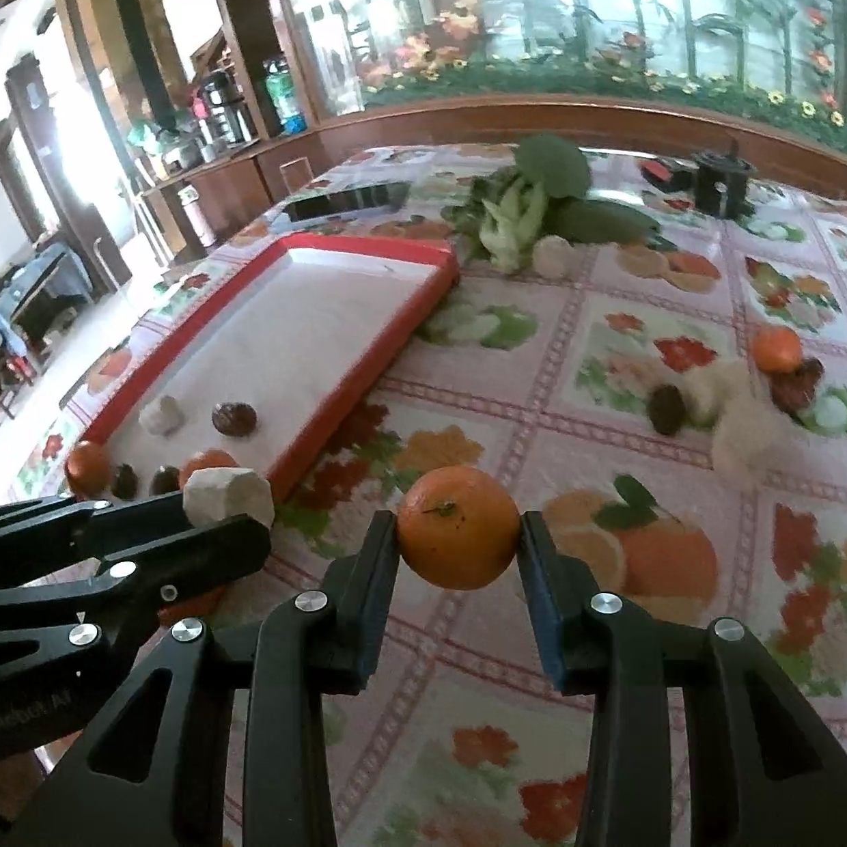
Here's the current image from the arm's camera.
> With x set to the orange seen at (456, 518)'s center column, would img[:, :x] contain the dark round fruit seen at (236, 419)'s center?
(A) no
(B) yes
B
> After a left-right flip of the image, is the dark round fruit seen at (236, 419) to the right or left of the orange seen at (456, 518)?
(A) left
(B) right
B
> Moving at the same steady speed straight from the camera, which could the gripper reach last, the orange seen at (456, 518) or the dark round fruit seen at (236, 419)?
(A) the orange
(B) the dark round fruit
B
